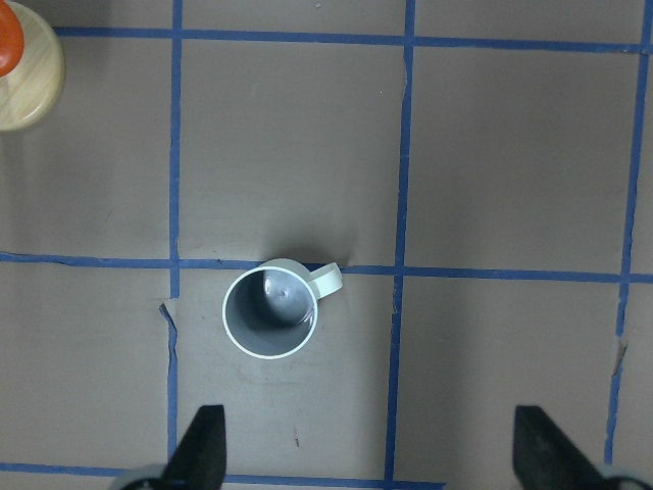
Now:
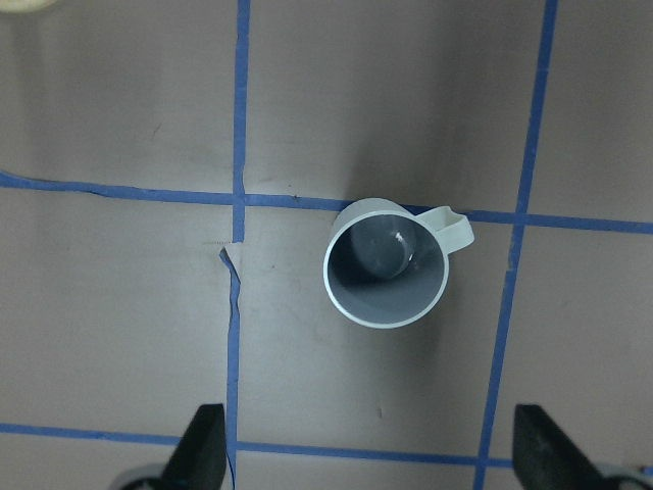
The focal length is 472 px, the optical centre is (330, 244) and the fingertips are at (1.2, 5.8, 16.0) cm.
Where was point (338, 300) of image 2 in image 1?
[237, 338]
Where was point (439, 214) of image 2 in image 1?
[326, 269]
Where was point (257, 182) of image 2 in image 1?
[188, 249]
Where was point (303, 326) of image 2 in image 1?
[229, 367]
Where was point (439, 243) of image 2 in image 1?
[311, 289]
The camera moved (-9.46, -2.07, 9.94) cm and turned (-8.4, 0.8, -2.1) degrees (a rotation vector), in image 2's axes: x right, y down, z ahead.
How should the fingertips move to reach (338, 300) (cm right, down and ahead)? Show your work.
Same point in image 1: (237, 338)
Lens distortion: small
Without the rotation = (237, 338) rotated by (8.4, -0.8, 2.1) degrees = (230, 264)
Parallax in x = 230 - 338 = -108 px
Pixels from centre = 230 - 330 = -100 px
Depth = (focal length × move right - pixels from centre × move ahead) / parallax = (472 × (-9.46) - (-100) × 9.94) / (-108) = (-4465.12 - (-994)) / (-108) = -3471.12 / (-108) = 32.1 cm
Right of the camera = (x - centre x) × depth / focal length = (338 - 330) × 32.1 / 472 = 0.5 cm
Down from the camera = (y - centre y) × depth / focal length = (300 - 244) × 32.1 / 472 = 3.8 cm
From the fingertips = (right, down, depth) - fingertips = (0.5, 3.8, 32.1) - (1.2, 5.8, 16.0) = (-0.7, -2.0, 16.1) cm
If I closed now, would that point be between the fingertips? no
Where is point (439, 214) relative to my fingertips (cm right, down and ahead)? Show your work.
Same point in image 1: (326, 269)
Lens distortion: small
Without the rotation = (326, 269) rotated by (8.4, -0.8, 2.1) degrees = (320, 199)
Parallax in x = 320 - 439 = -119 px
Pixels from centre = 320 - 330 = -10 px
Depth = (focal length × move right - pixels from centre × move ahead) / parallax = (472 × (-9.46) - (-10) × 9.94) / (-119) = (-4465.12 - (-99.4)) / (-119) = -4365.72 / (-119) = 36.7 cm
Right of the camera = (x - centre x) × depth / focal length = (439 - 330) × 36.7 / 472 = 8.5 cm
Down from the camera = (y - centre y) × depth / focal length = (214 - 244) × 36.7 / 472 = -2.3 cm
From the fingertips = (right, down, depth) - fingertips = (8.5, -2.3, 36.7) - (1.2, 5.8, 16.0) = (7.3, -8.1, 20.7) cm
If I closed now, would that point be between the fingertips? no
